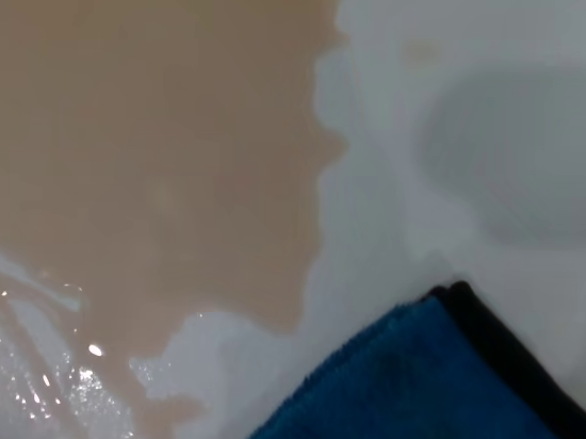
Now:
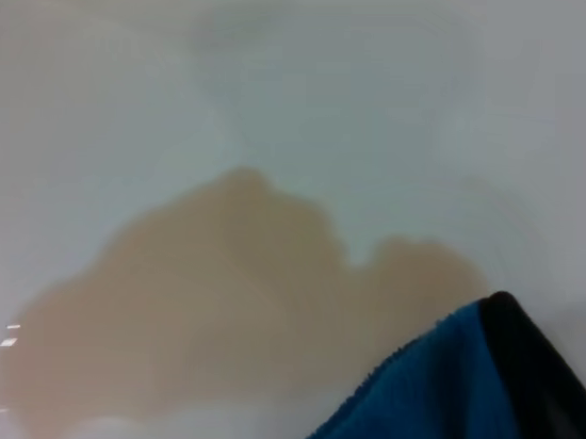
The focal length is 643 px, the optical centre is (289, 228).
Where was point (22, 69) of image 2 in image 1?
out of view
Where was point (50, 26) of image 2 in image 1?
out of view
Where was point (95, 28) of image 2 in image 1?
out of view
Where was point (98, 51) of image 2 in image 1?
out of view
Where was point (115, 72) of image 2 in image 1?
out of view
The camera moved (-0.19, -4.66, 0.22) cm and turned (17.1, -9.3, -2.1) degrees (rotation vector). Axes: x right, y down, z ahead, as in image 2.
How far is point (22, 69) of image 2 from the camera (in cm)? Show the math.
In image 1: out of view, so can't triangulate
Depth by eye: about 24.1 cm
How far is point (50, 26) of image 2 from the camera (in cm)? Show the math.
In image 1: out of view, so can't triangulate
Depth by eye: about 24.7 cm
